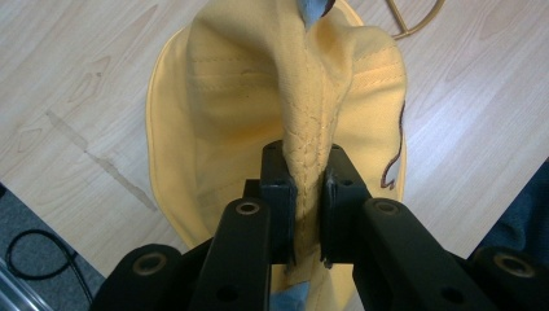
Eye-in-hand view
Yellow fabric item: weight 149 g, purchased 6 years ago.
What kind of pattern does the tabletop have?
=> A pale wood grain
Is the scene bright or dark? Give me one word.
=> Bright
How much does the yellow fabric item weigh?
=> The yellow fabric item weighs 149 g.
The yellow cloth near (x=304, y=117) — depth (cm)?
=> approximately 8.5 centimetres
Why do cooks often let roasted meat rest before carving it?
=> Resting helps the meat hold on to its juices when it is cut.
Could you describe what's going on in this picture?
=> A black two-fingered gripper is pinching a fold of a yellow fabric item, which looks like a soft hat with a stitched brim. It is over a light wood-grain surface, with a dark cable and a bit of grey floor visible at the lower left.
